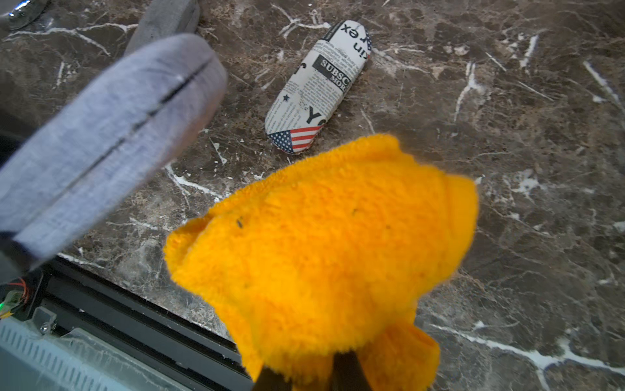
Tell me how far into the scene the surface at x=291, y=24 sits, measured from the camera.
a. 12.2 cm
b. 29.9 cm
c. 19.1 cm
b

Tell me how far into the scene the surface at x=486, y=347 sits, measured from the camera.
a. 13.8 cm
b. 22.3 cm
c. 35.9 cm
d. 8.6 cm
b

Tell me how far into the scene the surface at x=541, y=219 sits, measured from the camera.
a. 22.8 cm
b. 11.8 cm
a

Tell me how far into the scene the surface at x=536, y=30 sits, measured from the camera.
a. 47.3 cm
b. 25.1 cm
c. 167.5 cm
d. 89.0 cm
b

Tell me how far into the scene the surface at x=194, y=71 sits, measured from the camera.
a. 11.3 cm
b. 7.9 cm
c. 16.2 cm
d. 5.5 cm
b

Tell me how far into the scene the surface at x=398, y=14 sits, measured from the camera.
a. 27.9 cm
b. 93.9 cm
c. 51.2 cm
a

